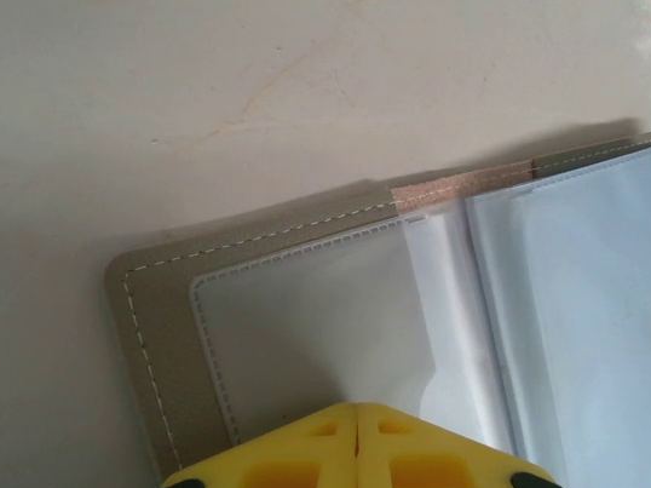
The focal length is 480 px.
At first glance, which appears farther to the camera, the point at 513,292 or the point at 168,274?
the point at 513,292

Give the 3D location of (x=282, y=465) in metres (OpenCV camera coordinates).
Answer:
(-0.006, 0.033, 0.070)

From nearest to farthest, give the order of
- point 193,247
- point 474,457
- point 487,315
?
1. point 474,457
2. point 193,247
3. point 487,315

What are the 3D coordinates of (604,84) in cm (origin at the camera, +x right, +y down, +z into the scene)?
(8.4, -4.8, 13.8)

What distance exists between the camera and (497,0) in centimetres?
12.0

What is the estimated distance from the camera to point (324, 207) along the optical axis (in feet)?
0.324

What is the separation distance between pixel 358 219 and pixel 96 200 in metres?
0.050

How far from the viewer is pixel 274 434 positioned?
77mm

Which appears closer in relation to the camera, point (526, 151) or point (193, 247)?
point (193, 247)

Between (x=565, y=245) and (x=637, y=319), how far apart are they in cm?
3.5

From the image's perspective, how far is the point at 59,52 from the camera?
79 mm

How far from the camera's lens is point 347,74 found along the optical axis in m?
0.102

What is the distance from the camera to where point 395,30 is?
4.21 inches

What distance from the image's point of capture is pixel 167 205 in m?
0.086

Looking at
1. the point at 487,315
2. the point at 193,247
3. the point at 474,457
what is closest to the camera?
the point at 474,457

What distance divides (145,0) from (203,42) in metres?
0.011

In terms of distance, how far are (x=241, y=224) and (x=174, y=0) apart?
4.2 cm

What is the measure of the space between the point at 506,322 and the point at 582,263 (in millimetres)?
25

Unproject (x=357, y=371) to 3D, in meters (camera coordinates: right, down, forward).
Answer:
(0.007, 0.027, 0.101)

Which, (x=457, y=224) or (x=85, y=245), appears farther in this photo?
(x=457, y=224)

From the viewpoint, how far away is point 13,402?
2.99 inches

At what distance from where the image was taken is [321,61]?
0.325ft
